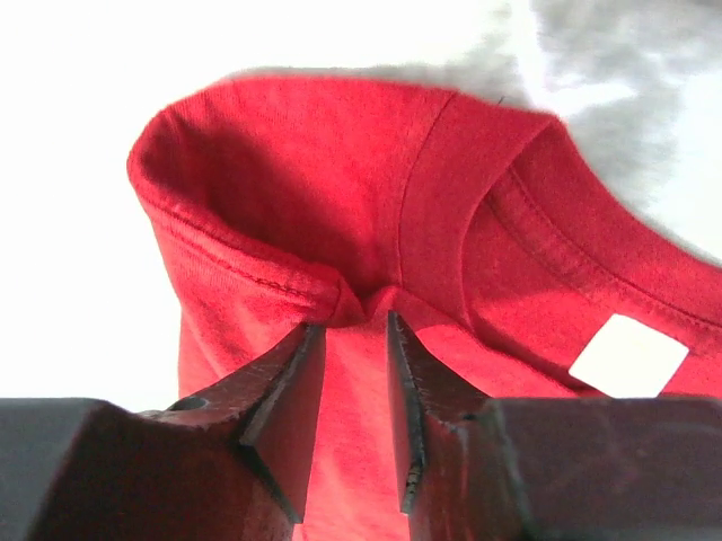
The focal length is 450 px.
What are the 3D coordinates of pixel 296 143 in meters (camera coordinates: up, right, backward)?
(0.035, -0.021, -0.125)

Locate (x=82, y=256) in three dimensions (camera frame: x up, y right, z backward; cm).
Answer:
(0.5, -11.3, -17.4)

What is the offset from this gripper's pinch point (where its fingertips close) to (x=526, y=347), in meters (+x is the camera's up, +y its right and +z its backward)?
(-0.008, 0.058, 0.000)

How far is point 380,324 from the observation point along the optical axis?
152 millimetres

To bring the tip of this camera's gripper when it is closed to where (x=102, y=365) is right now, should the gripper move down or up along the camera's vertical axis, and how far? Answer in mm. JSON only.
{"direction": "down", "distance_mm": 29}

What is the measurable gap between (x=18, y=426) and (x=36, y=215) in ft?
0.56

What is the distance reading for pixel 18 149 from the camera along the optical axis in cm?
15.0

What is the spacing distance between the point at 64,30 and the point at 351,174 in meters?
0.09

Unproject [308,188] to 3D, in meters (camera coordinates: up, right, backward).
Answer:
(0.024, -0.018, -0.133)

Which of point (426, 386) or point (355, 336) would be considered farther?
point (355, 336)

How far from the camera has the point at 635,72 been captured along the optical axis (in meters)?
0.10

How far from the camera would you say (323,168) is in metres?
0.13

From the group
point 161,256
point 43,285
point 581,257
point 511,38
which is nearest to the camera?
point 511,38

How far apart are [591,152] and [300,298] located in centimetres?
9.4

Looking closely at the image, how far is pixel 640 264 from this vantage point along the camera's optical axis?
12.8cm

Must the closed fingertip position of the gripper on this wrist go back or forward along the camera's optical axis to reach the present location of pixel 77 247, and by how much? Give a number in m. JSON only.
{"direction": "forward", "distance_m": 0.022}

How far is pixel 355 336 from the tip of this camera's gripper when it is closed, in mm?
11

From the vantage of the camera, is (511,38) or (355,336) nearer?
(511,38)

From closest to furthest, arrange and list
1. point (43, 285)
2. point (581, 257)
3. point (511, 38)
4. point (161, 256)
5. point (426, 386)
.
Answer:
point (426, 386), point (511, 38), point (581, 257), point (161, 256), point (43, 285)

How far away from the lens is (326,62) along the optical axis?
116mm

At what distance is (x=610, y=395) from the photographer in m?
0.15

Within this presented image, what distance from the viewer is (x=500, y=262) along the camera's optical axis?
0.13m

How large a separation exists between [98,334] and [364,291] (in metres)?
0.13

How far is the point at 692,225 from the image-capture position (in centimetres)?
12.2

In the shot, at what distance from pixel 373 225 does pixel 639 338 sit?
3.64 inches

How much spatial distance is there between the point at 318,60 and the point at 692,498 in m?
0.12

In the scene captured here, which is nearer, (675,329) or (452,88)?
(452,88)
